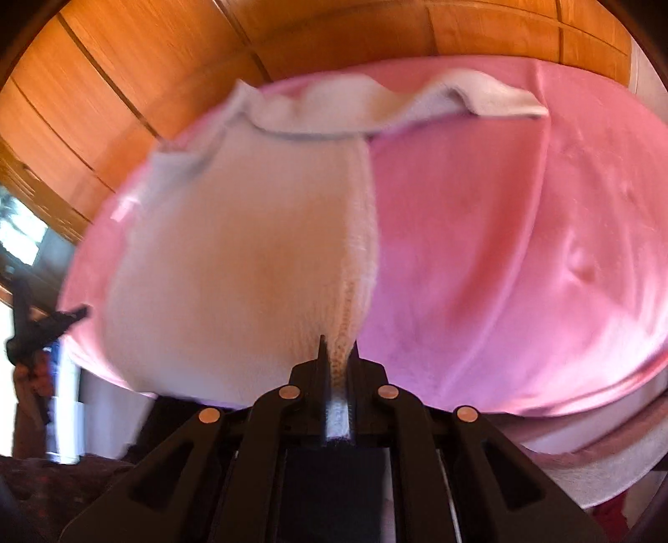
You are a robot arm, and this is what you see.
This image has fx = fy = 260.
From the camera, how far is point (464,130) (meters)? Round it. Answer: 0.19
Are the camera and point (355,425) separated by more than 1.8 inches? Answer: Yes.
